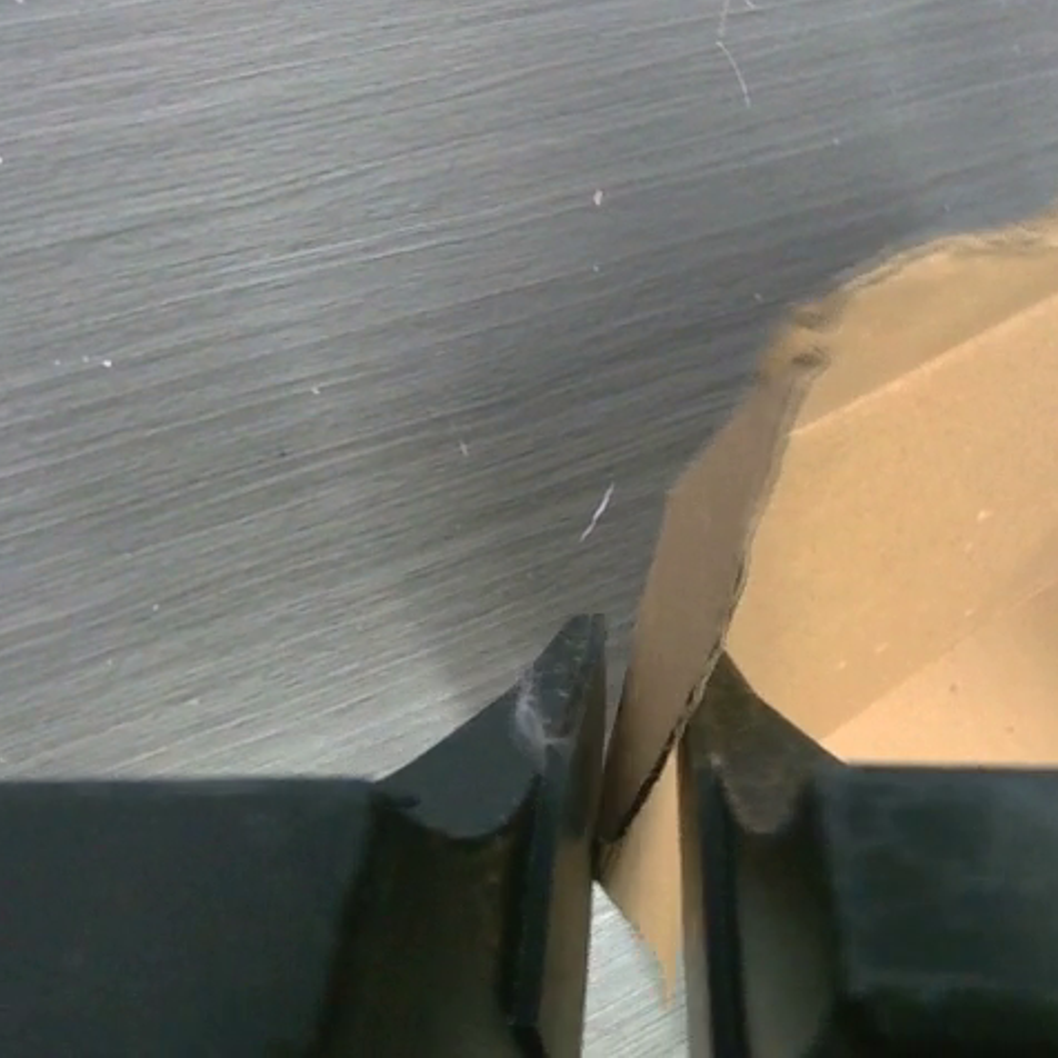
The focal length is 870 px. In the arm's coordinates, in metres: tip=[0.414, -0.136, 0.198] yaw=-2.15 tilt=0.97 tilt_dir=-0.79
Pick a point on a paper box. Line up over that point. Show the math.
Paper box: at (947, 536)
Spot straight below the gripper: (486, 597)
Gap right in the picture ≈ 0.097 m
Gap up in the picture ≈ 0.019 m
Picture right, in the arm's axes = (cos(yaw), sin(yaw)) = (cos(-2.15), sin(-2.15)) = (-0.547, -0.837)
Picture up, in the arm's axes = (-sin(yaw), cos(yaw)) = (0.837, -0.547)
Move = gap right × picture right + gap up × picture up = 0.097 × (-0.547, -0.837) + 0.019 × (0.837, -0.547) = (-0.037, -0.092) m
Goal = tip + move = (0.414, -0.136) + (-0.037, -0.092) = (0.377, -0.228) m
Length of the move = √((-0.037)² + (-0.092)²) = 0.099 m
Lined up before moving (within 0.02 m)? 0.099 ≥ 0.02, so no
